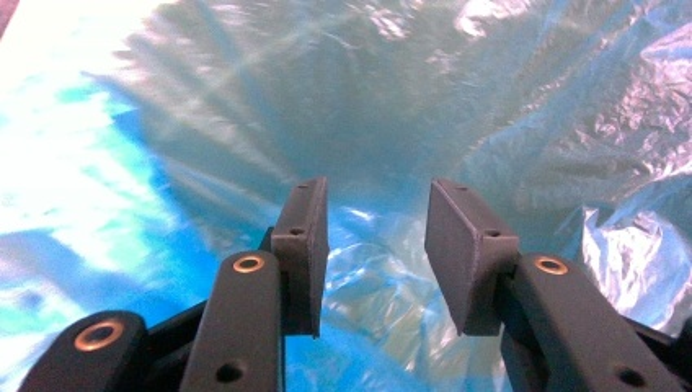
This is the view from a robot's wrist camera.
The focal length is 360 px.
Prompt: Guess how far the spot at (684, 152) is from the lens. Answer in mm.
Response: 242 mm

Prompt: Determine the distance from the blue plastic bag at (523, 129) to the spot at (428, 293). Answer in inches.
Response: 5.5 in

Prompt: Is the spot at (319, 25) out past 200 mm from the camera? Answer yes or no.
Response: yes

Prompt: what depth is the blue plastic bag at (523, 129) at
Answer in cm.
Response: 26.2 cm

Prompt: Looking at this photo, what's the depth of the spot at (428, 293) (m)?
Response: 0.246 m

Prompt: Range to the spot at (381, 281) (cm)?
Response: 25.2 cm

